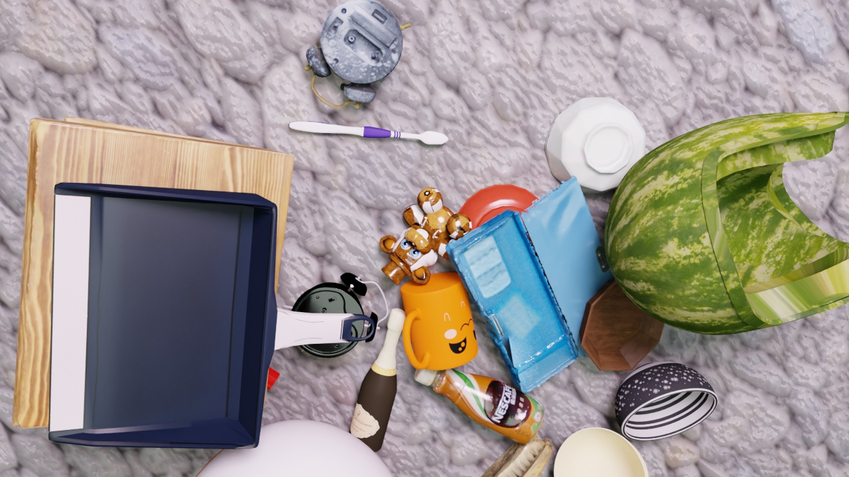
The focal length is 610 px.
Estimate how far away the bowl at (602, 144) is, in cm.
70.5
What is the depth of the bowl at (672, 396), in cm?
76.3
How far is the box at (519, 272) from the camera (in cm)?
72.6
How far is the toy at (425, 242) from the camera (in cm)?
71.9
